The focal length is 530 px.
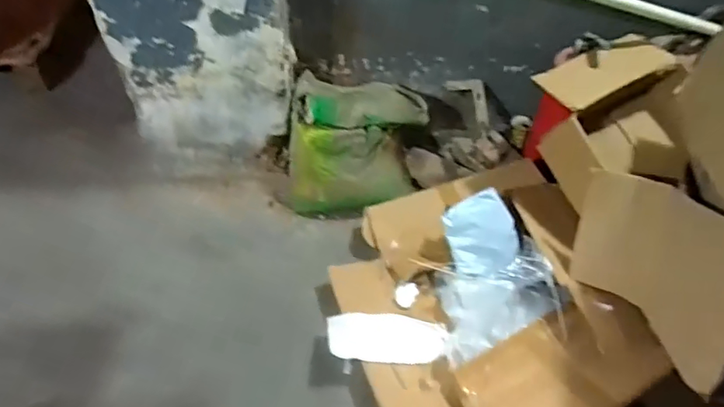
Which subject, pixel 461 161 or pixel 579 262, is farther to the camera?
pixel 461 161

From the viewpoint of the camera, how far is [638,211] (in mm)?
915

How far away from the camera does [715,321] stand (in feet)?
2.297

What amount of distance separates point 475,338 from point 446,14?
72.7cm

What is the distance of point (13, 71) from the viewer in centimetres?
178.1

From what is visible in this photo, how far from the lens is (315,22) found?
3.861 feet

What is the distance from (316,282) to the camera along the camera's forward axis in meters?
1.183

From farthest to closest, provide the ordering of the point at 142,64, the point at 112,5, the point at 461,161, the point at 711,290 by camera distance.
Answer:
the point at 461,161
the point at 142,64
the point at 112,5
the point at 711,290

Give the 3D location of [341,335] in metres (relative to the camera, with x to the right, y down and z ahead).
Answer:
(-0.041, 0.263, 1.049)

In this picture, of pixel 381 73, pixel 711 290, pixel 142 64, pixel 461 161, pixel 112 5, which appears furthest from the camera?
pixel 461 161

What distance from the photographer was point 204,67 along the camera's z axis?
1.135 meters

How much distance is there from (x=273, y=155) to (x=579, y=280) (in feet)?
2.549

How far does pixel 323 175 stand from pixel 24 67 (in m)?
1.250

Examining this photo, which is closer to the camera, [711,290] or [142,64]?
[711,290]

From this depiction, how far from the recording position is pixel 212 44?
1.099 m

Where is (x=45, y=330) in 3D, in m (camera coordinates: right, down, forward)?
(-0.652, 0.262, 1.082)

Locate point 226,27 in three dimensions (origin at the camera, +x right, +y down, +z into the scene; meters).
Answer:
(-0.276, -0.358, 1.069)

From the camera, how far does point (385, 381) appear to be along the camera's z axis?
3.299 feet

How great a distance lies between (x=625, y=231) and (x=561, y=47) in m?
0.516

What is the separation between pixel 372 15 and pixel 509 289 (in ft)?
2.223

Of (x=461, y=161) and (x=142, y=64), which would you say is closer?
(x=142, y=64)

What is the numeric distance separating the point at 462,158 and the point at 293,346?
0.704 m

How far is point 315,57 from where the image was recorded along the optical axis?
123.3cm
